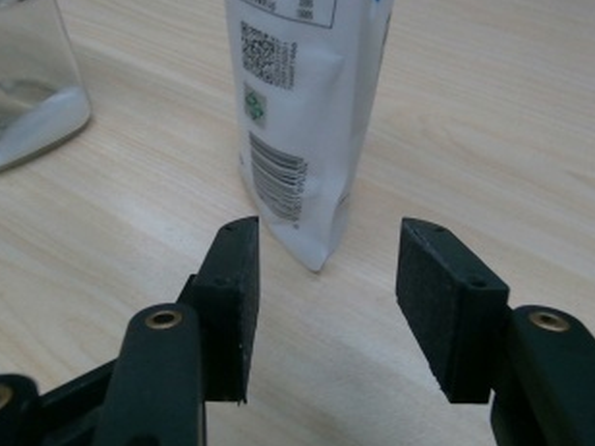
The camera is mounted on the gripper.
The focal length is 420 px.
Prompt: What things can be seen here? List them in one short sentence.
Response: I can see a white packet, part of a clear container, two black gripper fingers and a light wooden surface.

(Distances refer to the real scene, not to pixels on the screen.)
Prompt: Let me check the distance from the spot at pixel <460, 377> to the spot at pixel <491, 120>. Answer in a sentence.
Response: It's about 20.9 cm.

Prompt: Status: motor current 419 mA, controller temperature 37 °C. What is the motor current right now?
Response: 419 mA

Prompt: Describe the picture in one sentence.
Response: A black two-fingered gripper is open in front of a white packet with printed codes standing on a pale wood-grain surface, with part of a clear container at the left.

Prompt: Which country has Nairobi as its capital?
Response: Kenya

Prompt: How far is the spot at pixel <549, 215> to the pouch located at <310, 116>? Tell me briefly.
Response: Estimated: 14.0 cm.

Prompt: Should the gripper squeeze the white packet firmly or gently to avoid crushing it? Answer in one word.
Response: Gently

